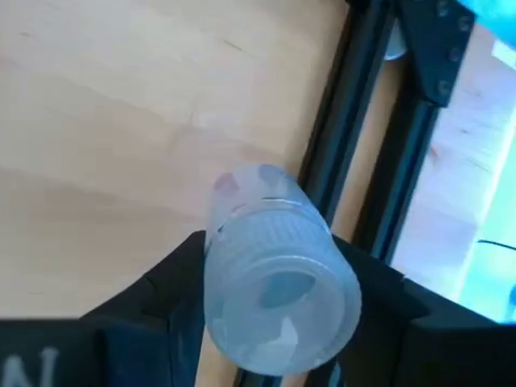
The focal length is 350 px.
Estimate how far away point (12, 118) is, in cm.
15.7
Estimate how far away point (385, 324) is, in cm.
6.9
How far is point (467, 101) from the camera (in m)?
0.240
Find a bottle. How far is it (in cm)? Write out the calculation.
Pixel: (282, 286)
Opposite edges: (205, 270), (352, 270)
Apparent size = 352 - 205 = 147 px
Physical size: about 3.2 cm
Depth = focal length * physical size / apparent size = 350 * 3.2 / 147 = 7.6 cm
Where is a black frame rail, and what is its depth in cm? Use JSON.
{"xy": [438, 22], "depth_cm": 19.8}
